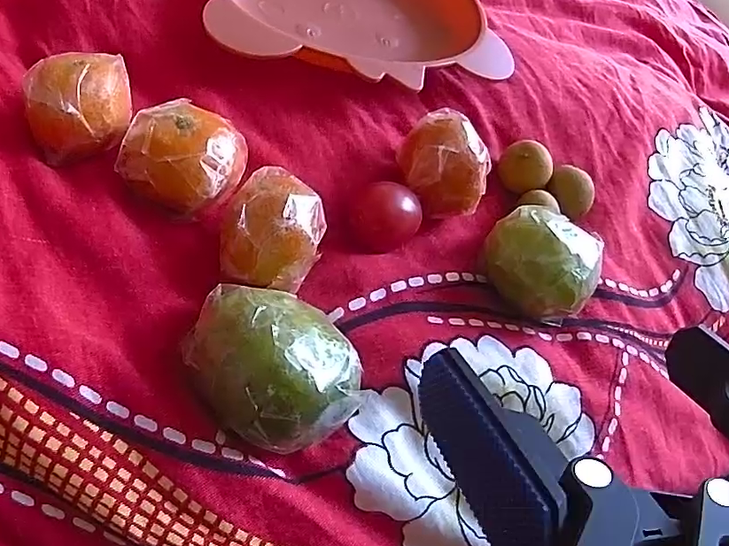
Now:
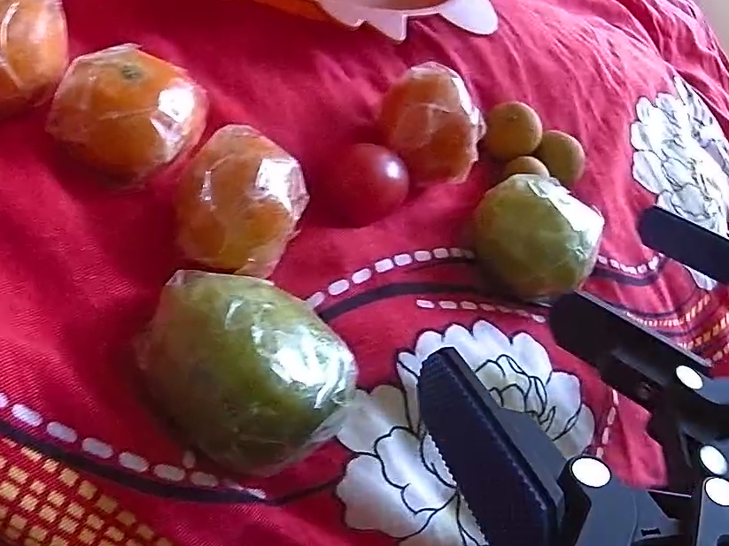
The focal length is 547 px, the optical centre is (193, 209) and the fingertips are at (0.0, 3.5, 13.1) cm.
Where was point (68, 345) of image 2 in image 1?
[128, 343]
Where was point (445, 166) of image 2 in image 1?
[457, 200]
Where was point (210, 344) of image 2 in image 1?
[238, 341]
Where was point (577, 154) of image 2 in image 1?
[587, 186]
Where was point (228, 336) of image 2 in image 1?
[252, 334]
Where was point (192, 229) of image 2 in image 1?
[231, 252]
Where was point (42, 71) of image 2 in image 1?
[111, 122]
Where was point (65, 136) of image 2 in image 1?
[131, 175]
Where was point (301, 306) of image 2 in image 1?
[319, 315]
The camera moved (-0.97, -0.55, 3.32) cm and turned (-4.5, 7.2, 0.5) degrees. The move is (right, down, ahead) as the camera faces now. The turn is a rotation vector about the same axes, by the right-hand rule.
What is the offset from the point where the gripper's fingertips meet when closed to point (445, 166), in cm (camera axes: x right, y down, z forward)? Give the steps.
Same point in image 1: (457, 200)
Lens distortion: large, but it mostly cancels out here
Corrected for the turn = (457, 200) rotated by (4.5, -7.2, -0.5) degrees = (377, 156)
Parallax in x = 377 - 445 = -68 px
Pixels from centre = 377 - 193 = 184 px
Depth = (focal length * move right - pixels from centre * move ahead) / parallax = (547 * (-0.97) - 184 * 3.32) / (-68) = (-530.59 - 610.88) / (-68) = -1141.47 / (-68) = 16.8 cm
Right of the camera ≈ 8.4 cm
Down from the camera ≈ -1.4 cm
Offset = (right, down, depth) - fingertips = (8.4, -1.4, 16.8) - (0.0, 3.5, 13.1) = (8.4, -4.9, 3.7) cm
Between the fingers? no
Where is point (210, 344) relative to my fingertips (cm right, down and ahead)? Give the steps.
Same point in image 1: (238, 341)
Lens distortion: small
Corrected for the turn = (238, 341) rotated by (4.5, -7.2, -0.5) degrees = (170, 296)
Parallax in y = 296 - 344 = -48 px
Pixels from centre = 296 - 209 = 87 px
Depth = (focal length * move down - pixels from centre * move ahead) / parallax = (547 * (-0.55) - 87 * 3.32) / (-48) = (-300.85 - 288.84) / (-48) = -589.69 / (-48) = 12.3 cm
Right of the camera = (x - centre x) * depth / focal length = (210 - 193) * 12.3 / 547 = 0.4 cm
Down from the camera = (y - centre y) * depth / focal length = (344 - 209) * 12.3 / 547 = 3.0 cm
Offset = (right, down, depth) - fingertips = (0.4, 3.0, 12.3) - (0.0, 3.5, 13.1) = (0.4, -0.5, -0.8) cm
Between the fingers? yes
